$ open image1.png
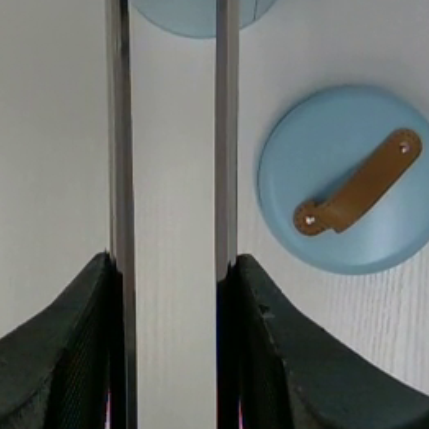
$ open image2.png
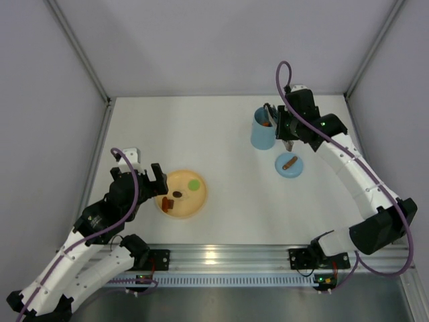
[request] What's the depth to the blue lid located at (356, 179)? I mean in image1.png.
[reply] Roughly 34.9 cm
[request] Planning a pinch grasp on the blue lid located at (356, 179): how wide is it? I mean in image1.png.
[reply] Roughly 10.5 cm
